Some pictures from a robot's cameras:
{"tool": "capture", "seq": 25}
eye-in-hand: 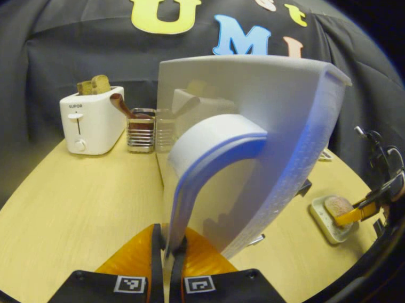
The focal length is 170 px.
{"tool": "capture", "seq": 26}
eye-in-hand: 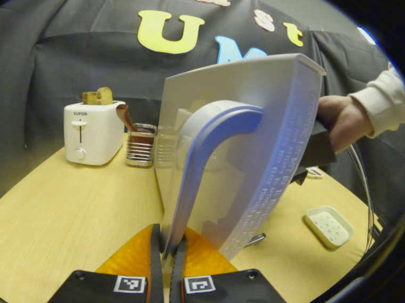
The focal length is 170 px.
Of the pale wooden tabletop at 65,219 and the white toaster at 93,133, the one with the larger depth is the white toaster.
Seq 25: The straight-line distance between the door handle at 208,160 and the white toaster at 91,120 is 38 cm.
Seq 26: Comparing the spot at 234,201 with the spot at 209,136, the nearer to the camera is the spot at 209,136.
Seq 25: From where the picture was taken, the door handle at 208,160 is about 7 cm away.
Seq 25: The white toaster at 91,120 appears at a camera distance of 33 cm.
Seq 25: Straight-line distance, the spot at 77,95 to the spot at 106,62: 40 cm.
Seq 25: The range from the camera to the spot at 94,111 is 33 cm.
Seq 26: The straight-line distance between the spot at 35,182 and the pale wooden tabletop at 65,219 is 16 cm.
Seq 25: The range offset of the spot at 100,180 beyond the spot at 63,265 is 19 cm.
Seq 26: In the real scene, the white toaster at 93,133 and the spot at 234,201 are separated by 38 cm, point to point.
